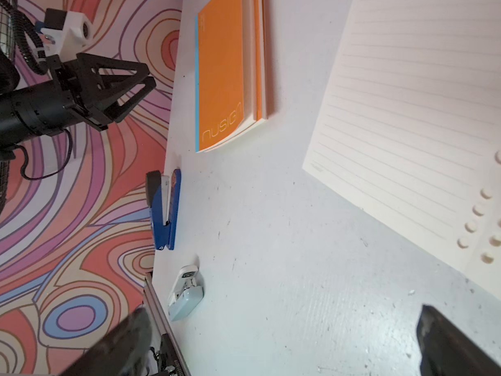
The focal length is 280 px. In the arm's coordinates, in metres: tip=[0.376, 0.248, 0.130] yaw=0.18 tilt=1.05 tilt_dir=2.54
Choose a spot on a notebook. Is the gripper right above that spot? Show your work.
Notebook: pixel (229, 22)
Going straight down, the gripper lands at: (436, 283)
Gap right in the picture ≈ -0.224 m
Gap up in the picture ≈ 0.278 m
Picture right, in the arm's axes = (cos(yaw), sin(yaw)) = (cos(0.18), sin(0.18)) = (0.984, 0.179)
Picture up, in the arm's axes = (-sin(yaw), cos(yaw)) = (-0.179, 0.984)
Move = gap right · picture right + gap up · picture up = -0.224 · (0.984, 0.179) + 0.278 · (-0.179, 0.984) = (-0.270, 0.233) m
Goal = tip + move = (0.376, 0.248) + (-0.270, 0.233) = (0.106, 0.481) m
Length of the move = √((-0.270)² + 0.233²) = 0.357 m
Lined up (within 0.02 m)? 0.357 ≥ 0.02, so no
